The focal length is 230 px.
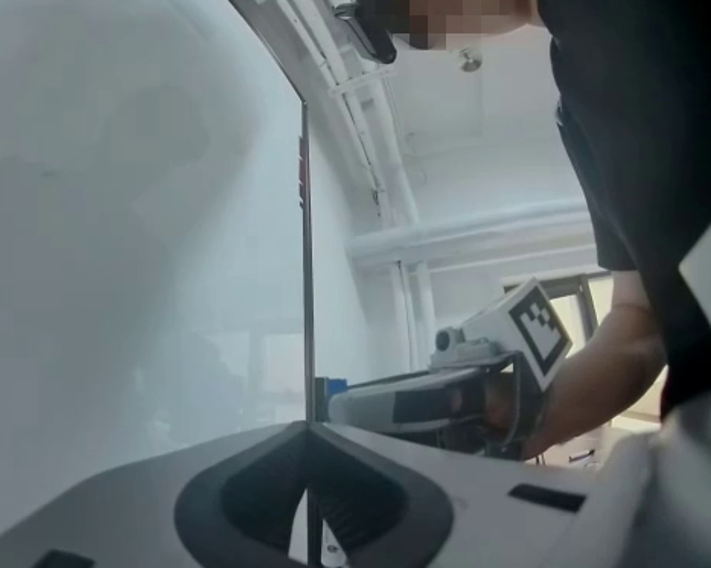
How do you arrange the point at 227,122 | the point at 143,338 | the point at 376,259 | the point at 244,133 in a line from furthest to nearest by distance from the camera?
the point at 376,259 > the point at 244,133 > the point at 227,122 > the point at 143,338

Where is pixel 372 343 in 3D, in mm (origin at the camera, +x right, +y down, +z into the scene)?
(150, 500, 1926)

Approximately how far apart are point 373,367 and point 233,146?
1864 mm

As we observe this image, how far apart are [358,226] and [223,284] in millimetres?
2058

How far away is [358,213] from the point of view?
86.36 inches

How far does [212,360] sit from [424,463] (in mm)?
141

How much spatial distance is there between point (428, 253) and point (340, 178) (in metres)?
0.955

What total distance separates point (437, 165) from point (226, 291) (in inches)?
94.21

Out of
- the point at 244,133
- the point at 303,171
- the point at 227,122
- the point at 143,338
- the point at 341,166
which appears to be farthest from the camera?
the point at 341,166

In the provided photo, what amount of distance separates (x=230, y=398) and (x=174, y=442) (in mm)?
54

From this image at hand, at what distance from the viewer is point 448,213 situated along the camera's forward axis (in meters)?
1.892

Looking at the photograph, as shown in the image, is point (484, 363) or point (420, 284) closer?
point (484, 363)

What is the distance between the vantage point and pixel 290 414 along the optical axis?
205 millimetres

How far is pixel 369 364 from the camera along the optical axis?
5.736 ft

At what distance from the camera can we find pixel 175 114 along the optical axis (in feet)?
0.427

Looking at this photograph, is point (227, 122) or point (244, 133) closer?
point (227, 122)

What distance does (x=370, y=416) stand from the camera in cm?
13.1

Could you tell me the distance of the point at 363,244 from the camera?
5.586ft

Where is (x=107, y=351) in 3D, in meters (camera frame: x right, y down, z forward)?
(-0.119, 0.030, 0.068)

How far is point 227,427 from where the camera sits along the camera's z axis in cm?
12.9

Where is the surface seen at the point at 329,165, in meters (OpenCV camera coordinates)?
(-0.173, -0.923, 1.698)

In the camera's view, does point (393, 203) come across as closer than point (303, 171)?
No

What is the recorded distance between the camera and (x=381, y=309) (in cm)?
201.4
